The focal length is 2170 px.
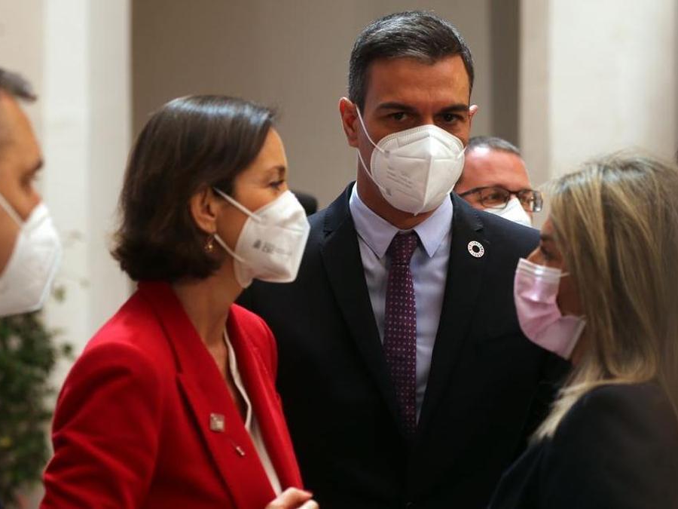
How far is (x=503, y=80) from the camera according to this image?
14.0 m

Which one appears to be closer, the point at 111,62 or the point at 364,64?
the point at 364,64

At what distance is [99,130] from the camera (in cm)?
1126

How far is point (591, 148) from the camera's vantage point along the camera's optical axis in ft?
38.5

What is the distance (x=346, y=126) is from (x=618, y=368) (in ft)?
7.30

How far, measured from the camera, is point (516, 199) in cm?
760

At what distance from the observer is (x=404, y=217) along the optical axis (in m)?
5.38

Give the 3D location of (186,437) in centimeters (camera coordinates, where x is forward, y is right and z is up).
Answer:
(385, -27, -32)

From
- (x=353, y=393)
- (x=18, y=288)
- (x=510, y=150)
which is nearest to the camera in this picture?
(x=18, y=288)

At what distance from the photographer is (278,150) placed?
14.4 ft

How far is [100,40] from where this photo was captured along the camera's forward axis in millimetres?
11287

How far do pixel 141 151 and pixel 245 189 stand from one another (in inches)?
9.0

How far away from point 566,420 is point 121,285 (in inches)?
328

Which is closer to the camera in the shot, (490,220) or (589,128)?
(490,220)

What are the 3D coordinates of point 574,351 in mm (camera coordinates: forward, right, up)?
(4216, 459, -188)

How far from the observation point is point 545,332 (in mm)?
4299

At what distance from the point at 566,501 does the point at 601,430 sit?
0.13 meters

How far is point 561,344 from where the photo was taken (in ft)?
14.0

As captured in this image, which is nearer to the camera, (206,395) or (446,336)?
(206,395)

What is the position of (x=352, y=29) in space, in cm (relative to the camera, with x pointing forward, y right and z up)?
(1498, 9, 155)

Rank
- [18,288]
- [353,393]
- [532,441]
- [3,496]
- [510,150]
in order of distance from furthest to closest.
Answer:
[3,496]
[510,150]
[353,393]
[532,441]
[18,288]

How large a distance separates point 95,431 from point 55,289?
744 cm

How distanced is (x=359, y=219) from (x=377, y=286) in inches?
9.2
